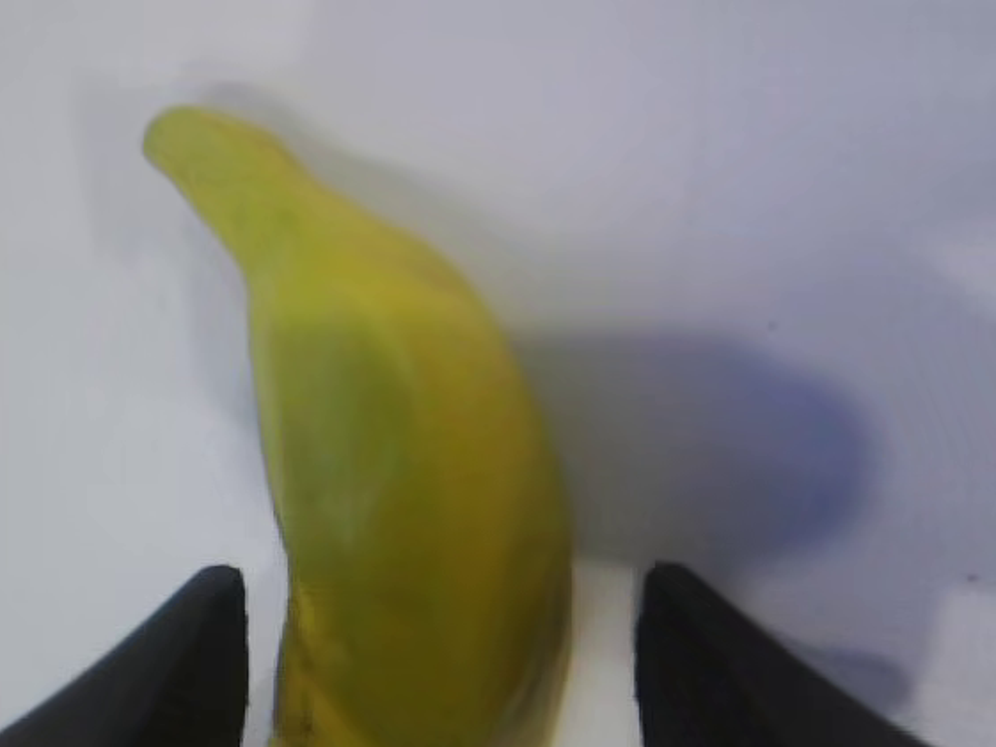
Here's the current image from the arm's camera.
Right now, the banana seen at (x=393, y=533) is 3 cm from the gripper tips.
